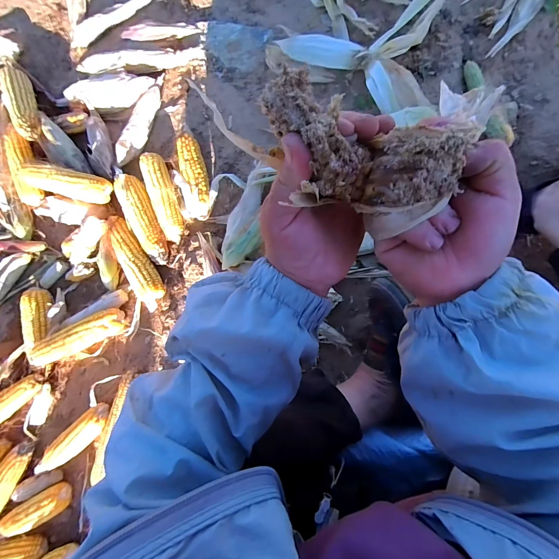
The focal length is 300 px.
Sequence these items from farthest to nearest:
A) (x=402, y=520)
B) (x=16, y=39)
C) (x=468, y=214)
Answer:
(x=16, y=39) > (x=402, y=520) > (x=468, y=214)

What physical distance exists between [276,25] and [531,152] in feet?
1.774

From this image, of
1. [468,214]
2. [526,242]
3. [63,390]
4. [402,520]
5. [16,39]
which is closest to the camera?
[468,214]

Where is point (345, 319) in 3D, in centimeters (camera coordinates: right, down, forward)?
(11.5, 7.0, 53.0)

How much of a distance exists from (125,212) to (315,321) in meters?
0.487

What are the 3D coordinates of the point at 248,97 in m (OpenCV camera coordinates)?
(-0.062, -0.369, 0.618)

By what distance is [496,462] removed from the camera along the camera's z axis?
214 millimetres

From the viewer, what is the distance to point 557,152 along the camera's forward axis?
1.731 ft

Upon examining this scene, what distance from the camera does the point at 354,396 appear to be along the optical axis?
0.443 metres

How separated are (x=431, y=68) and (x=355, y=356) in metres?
0.545

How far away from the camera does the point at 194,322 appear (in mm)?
211

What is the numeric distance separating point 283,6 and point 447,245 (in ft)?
2.298

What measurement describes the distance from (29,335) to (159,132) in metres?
0.466

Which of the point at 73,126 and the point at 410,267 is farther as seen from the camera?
the point at 73,126

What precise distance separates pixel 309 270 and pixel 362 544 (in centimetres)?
18.5

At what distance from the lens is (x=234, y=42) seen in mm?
626

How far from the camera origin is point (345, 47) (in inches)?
21.60

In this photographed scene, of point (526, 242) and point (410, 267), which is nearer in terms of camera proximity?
point (410, 267)

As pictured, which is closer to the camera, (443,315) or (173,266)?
(443,315)

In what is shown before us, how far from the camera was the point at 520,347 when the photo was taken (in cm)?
19.2

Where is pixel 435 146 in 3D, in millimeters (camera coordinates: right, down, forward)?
(82, -70, 161)

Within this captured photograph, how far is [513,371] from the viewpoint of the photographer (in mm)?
186

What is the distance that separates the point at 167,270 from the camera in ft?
1.937
